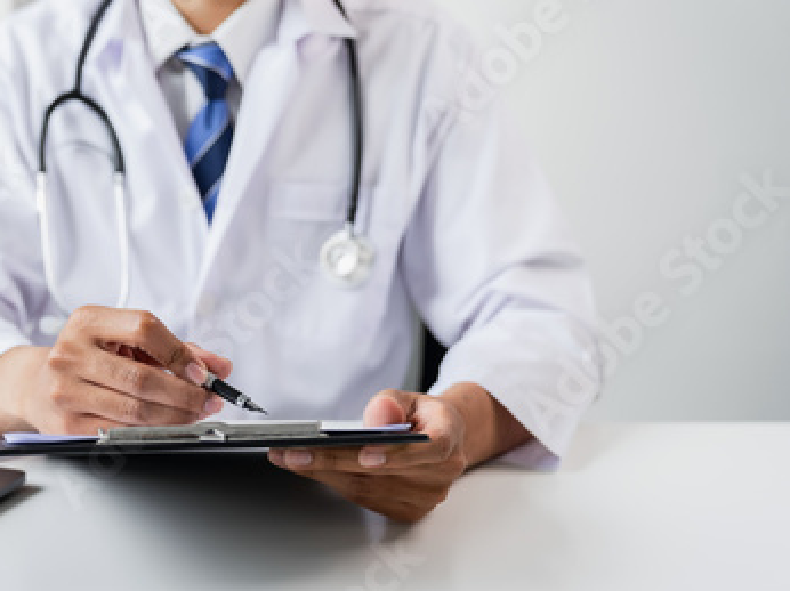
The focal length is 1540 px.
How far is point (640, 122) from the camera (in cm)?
215.2
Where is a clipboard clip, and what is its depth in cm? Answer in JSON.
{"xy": [208, 432], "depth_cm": 87.5}
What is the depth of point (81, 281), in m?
1.357
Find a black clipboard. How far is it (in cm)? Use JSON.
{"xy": [208, 441], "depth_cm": 85.4}
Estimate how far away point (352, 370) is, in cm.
137.6
